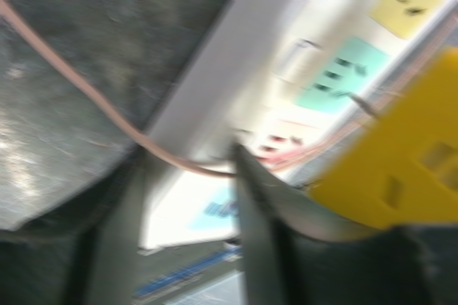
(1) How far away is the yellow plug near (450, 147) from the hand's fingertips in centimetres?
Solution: approx 8.9 centimetres
